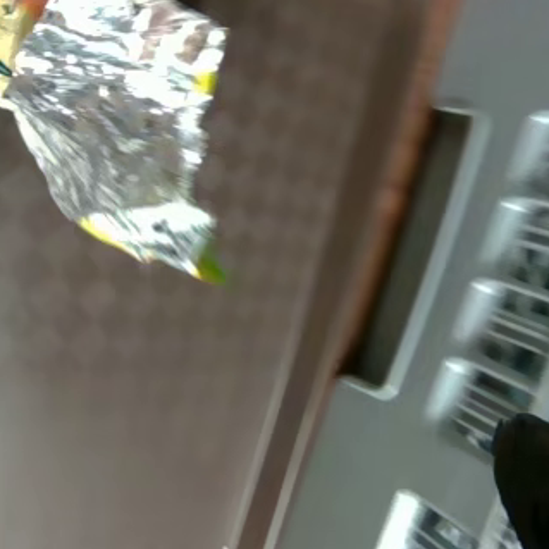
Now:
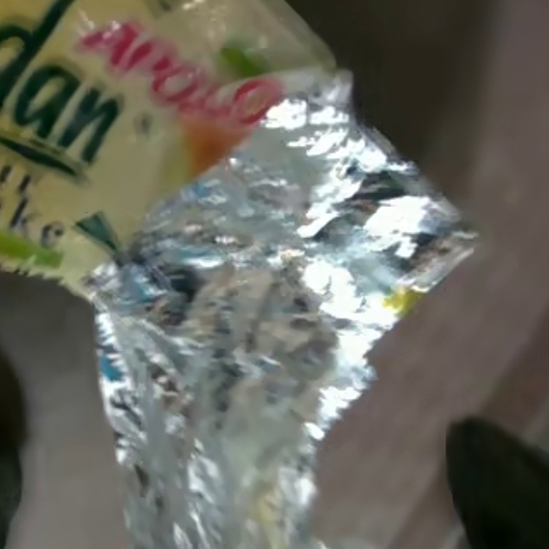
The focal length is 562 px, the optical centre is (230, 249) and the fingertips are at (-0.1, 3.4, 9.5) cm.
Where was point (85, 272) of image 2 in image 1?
[1, 92]
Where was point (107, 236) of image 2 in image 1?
[6, 71]
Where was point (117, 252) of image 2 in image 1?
[14, 78]
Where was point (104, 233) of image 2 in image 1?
[4, 70]
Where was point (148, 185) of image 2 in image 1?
[17, 40]
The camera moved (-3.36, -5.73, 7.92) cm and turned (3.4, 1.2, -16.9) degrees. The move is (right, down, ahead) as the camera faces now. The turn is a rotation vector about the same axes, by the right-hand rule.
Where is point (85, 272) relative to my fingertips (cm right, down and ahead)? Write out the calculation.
Match in image 1: (1, 92)
Lens distortion: small
Without the rotation = (1, 92) rotated by (-3.4, -1.2, 16.9) degrees = (42, 65)
Disparity in y = 65 − 272 = -207 px
Pixels from centre = 65 − 249 = -184 px
Depth = (focal length × move down − pixels from centre × move ahead) ÷ disparity = (562 × (-5.73) − (-184) × 7.92) ÷ (-207) = (-3220.26 − (-1457.28)) ÷ (-207) = -1762.98 ÷ (-207) = 8.5 cm
Right of the camera = (x − centre x) × depth ÷ focal length = (85 − 230) × 8.5 ÷ 562 = -2.2 cm
Down from the camera = (y − centre y) × depth ÷ focal length = (272 − 249) × 8.5 ÷ 562 = 0.3 cm
From the fingertips = (right, down, depth) − fingertips = (-2.2, 0.3, 8.5) − (-0.1, 3.4, 9.5) = (-2.1, -3.1, -1.0) cm
Between the fingers? no
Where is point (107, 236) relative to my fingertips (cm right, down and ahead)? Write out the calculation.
Match in image 1: (6, 71)
Lens distortion: small
Without the rotation = (6, 71) rotated by (-3.4, -1.2, 16.9) degrees = (53, 47)
Disparity in y = 47 − 236 = -189 px
Pixels from centre = 47 − 249 = -202 px
Depth = (focal length × move down − pixels from centre × move ahead) ÷ disparity = (562 × (-5.73) − (-202) × 7.92) ÷ (-189) = (-3220.26 − (-1599.84)) ÷ (-189) = -1620.42 ÷ (-189) = 8.6 cm
Right of the camera = (x − centre x) × depth ÷ focal length = (107 − 230) × 8.6 ÷ 562 = -1.9 cm
Down from the camera = (y − centre y) × depth ÷ focal length = (236 − 249) × 8.6 ÷ 562 = -0.2 cm
From the fingertips = (right, down, depth) − fingertips = (-1.9, -0.2, 8.6) − (-0.1, 3.4, 9.5) = (-1.8, -3.6, -0.9) cm
Between the fingers? no
